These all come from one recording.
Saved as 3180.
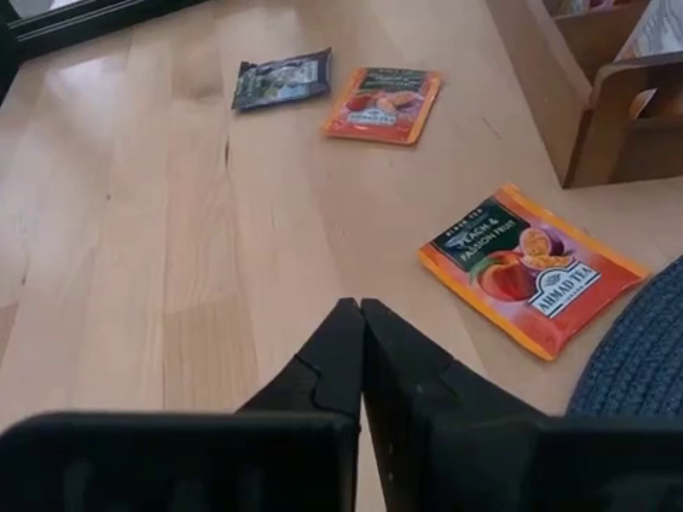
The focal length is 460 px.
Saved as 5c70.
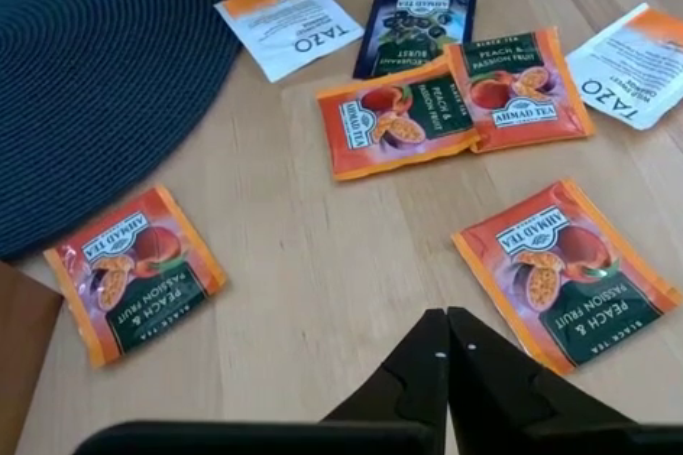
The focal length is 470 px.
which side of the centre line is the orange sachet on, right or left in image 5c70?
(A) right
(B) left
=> (A)
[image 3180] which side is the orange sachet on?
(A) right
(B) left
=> (A)
